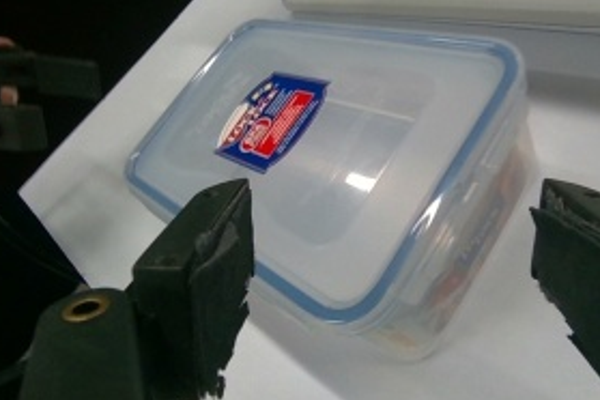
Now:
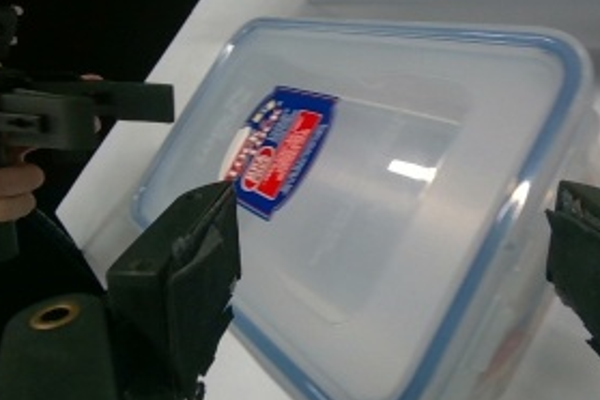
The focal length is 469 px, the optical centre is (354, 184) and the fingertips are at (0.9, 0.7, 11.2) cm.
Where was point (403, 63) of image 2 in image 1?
[381, 60]
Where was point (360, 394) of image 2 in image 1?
[333, 295]
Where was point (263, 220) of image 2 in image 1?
[259, 174]
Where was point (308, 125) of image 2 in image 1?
[302, 102]
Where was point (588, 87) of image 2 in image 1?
[521, 82]
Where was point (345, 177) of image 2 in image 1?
[329, 142]
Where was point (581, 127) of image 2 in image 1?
[513, 110]
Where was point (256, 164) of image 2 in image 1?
[254, 131]
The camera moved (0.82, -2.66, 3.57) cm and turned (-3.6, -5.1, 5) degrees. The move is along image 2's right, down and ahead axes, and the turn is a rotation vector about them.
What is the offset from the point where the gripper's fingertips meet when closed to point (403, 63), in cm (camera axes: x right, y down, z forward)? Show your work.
In image 1: (381, 60)
Lens distortion: small
With the camera's turn undone = (381, 60) rotated by (3.6, 5.1, -5) degrees = (412, 23)
Shift in y = 23 - 63 = -40 px
Pixels from centre = 23 - 184 = -161 px
Depth = (focal length · move down - pixels from centre · move ahead) / shift = (469 · (-2.66) - (-161) · 3.57) / (-40) = (-1247.54 - (-574.77)) / (-40) = -672.77 / (-40) = 16.8 cm
Right of the camera = (x - centre x) · depth / focal length = (403 - 354) · 16.8 / 469 = 1.8 cm
Down from the camera = (y - centre y) · depth / focal length = (63 - 184) · 16.8 / 469 = -4.3 cm
From the fingertips = (right, down, depth) - fingertips = (1.8, -4.3, 16.8) - (0.9, 0.7, 11.2) = (0.9, -5.0, 5.6) cm
Is that point where the fingertips would close? no
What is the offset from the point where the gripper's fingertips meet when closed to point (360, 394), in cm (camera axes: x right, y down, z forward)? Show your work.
In image 1: (333, 295)
Lens distortion: small
With the camera's turn undone = (333, 295) rotated by (3.6, 5.1, -5) degrees = (383, 264)
Shift in y = 264 - 394 = -130 px
Pixels from centre = 264 - 184 = 80 px
Depth = (focal length · move down - pixels from centre · move ahead) / shift = (469 · (-2.66) - 80 · 3.57) / (-130) = (-1247.54 - 285.6) / (-130) = -1533.14 / (-130) = 11.8 cm
Right of the camera = (x - centre x) · depth / focal length = (360 - 354) · 11.8 / 469 = 0.2 cm
Down from the camera = (y - centre y) · depth / focal length = (394 - 184) · 11.8 / 469 = 5.3 cm
From the fingertips = (right, down, depth) - fingertips = (0.2, 5.3, 11.8) - (0.9, 0.7, 11.2) = (-0.7, 4.6, 0.6) cm
Is that point where the fingertips would close? no
